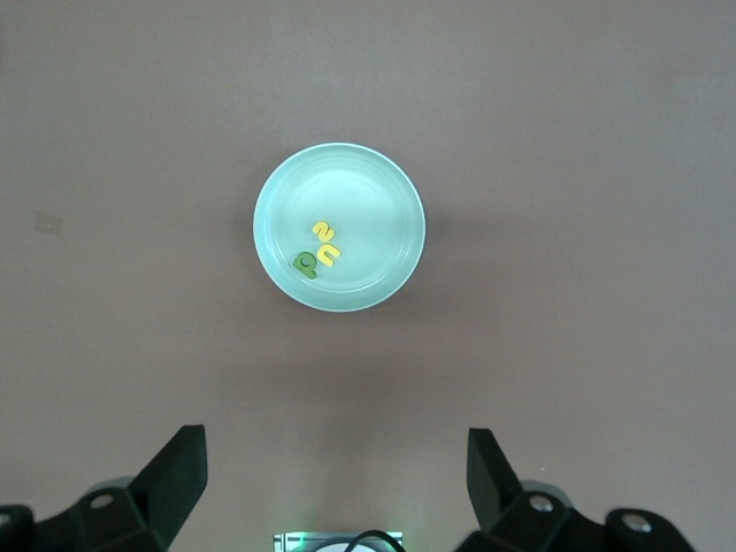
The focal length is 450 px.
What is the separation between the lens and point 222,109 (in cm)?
49.5

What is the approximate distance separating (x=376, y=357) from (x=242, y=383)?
18.2 centimetres

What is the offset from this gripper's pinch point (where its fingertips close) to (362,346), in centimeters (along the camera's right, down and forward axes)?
(0.0, 3.0, 41.6)

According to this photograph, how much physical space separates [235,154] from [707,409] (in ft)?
2.335

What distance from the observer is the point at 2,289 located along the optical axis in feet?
1.789

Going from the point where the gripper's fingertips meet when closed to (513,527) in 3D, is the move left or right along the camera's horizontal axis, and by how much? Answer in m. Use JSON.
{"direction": "right", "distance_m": 0.042}

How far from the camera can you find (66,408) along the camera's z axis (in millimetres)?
593

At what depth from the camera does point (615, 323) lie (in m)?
0.578

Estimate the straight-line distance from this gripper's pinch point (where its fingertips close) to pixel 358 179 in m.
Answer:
0.394

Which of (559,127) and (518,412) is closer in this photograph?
(559,127)

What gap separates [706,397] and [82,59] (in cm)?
88.3

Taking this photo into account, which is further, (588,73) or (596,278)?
(596,278)

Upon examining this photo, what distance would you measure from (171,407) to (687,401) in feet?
2.314

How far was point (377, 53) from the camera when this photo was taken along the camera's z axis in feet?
1.584

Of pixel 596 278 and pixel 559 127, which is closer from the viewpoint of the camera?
pixel 559 127

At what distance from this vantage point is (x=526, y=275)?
1.831 feet

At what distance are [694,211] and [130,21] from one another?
683 millimetres

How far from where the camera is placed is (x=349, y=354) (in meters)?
0.583

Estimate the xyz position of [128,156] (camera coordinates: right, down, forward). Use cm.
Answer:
(-27.8, -13.9, 50.6)

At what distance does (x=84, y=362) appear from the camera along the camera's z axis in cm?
57.6

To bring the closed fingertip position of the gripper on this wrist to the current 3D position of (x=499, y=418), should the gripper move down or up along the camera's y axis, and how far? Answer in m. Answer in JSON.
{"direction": "down", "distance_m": 0.132}

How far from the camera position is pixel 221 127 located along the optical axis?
1.642 ft

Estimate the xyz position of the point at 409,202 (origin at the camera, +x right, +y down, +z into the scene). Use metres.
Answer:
(0.045, -0.086, 0.514)

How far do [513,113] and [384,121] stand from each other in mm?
147

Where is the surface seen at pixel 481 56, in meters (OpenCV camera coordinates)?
(0.121, -0.243, 0.486)
